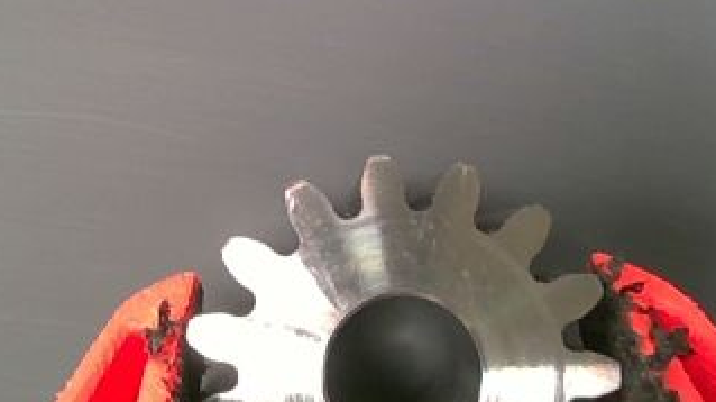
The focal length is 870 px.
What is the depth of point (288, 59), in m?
0.119
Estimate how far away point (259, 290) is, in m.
0.083
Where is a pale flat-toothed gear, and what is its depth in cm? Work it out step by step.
Position in the image: (452, 320)
Edges: (229, 389), (617, 378)
Apparent span = √((617 − 229)² + (389 − 378)²) = 388 px
Physical span ≈ 3.6 cm
Depth = focal length × physical span ÷ apparent span = 870 × 3.6 ÷ 388 = 8.1 cm
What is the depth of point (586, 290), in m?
0.084
